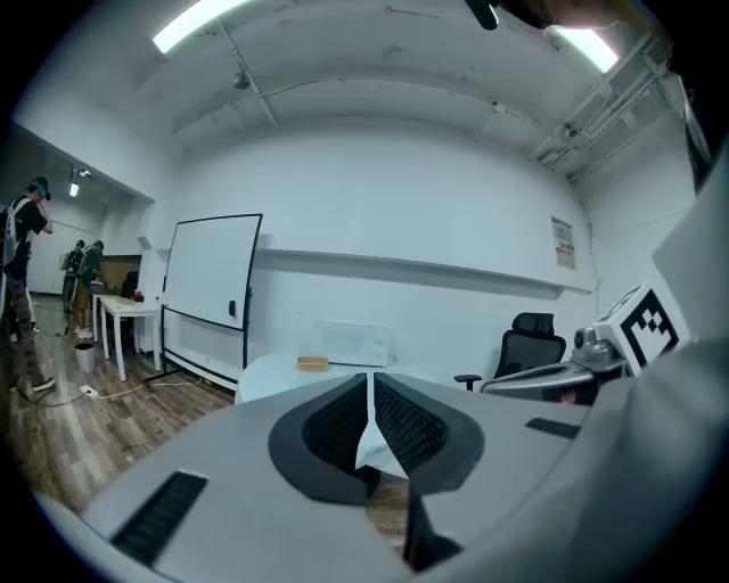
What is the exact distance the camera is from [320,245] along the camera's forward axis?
127.2 cm

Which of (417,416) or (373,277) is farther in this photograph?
(373,277)

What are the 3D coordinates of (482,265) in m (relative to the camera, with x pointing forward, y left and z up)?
(1.227, -0.935, 0.197)

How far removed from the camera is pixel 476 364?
1310 millimetres

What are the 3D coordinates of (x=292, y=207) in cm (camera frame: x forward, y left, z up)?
(131.0, 62.8, 70.1)

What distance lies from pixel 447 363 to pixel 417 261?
901mm

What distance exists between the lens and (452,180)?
1.28 m

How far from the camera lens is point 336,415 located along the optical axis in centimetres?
7.1

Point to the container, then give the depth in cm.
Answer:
[312,362], 85.7 cm

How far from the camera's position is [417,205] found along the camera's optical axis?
127.4 cm

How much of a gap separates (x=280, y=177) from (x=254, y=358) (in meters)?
1.71

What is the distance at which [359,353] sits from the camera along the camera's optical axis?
38.27 inches

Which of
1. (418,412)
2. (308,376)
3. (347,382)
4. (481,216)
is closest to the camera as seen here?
(418,412)

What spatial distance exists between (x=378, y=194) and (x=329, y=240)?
555mm

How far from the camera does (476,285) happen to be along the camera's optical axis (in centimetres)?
136.8

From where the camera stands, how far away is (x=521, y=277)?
1218 millimetres

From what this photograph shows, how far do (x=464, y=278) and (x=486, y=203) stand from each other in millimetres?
730

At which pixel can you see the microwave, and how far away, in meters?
[351,341], 0.974 meters

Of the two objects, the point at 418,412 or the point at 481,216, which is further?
the point at 481,216
